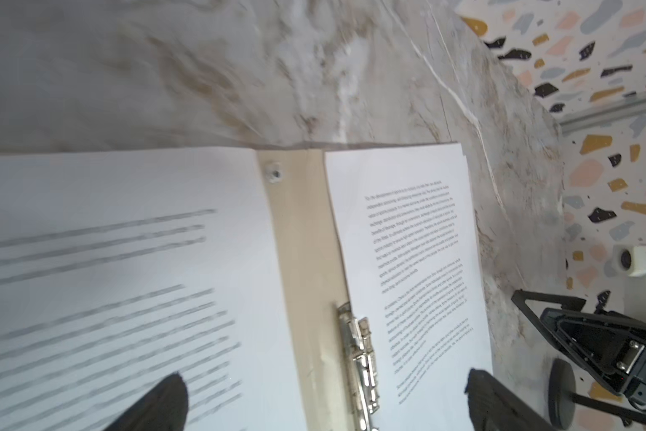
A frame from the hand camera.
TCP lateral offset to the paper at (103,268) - left 10 centimeters
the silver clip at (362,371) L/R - right
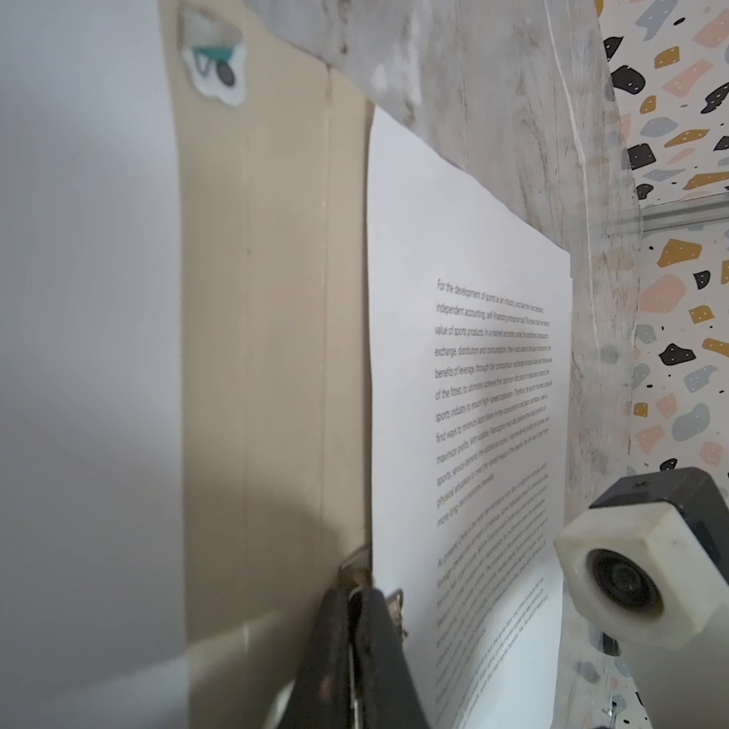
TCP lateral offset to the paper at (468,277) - right 4 centimeters
